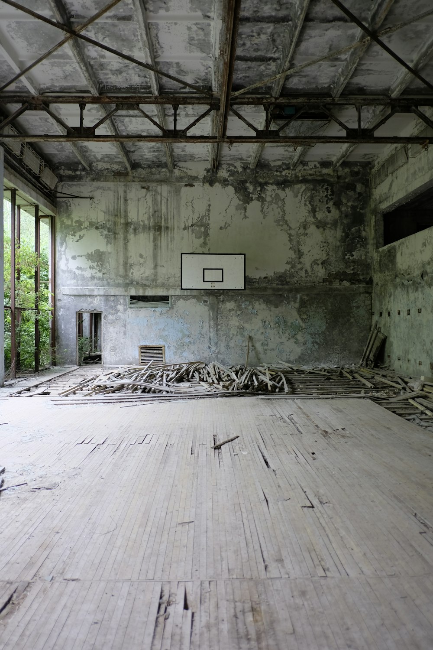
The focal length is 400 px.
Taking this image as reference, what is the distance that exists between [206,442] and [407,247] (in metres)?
8.11

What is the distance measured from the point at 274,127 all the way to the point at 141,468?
873 centimetres

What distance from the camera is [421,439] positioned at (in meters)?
5.00

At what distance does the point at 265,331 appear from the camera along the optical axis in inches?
488

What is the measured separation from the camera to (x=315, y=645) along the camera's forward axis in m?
1.80

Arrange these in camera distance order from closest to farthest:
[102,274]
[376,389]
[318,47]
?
[318,47] < [376,389] < [102,274]

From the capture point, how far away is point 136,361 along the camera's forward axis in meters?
12.4

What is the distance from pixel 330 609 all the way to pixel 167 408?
5173 mm

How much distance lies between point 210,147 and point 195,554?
35.2 feet

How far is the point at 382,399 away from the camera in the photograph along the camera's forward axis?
748 cm

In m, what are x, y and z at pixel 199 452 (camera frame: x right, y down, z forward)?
(-0.19, 1.47, 4.61)

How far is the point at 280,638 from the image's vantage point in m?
1.84

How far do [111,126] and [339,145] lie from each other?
619 cm

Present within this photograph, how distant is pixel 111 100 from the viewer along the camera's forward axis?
8.02 metres

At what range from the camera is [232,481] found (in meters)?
3.72

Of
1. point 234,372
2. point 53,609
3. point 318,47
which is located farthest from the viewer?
point 234,372

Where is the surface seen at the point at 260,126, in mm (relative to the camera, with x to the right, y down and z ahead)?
(1098, -4959, 9953)

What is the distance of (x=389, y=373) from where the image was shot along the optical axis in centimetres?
1036

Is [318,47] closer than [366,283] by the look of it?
Yes

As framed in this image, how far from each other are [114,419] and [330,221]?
31.1 ft

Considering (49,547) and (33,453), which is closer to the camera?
(49,547)

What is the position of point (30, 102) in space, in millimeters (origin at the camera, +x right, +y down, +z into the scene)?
(-3855, -4590, 8242)

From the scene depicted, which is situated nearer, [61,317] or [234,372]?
[234,372]
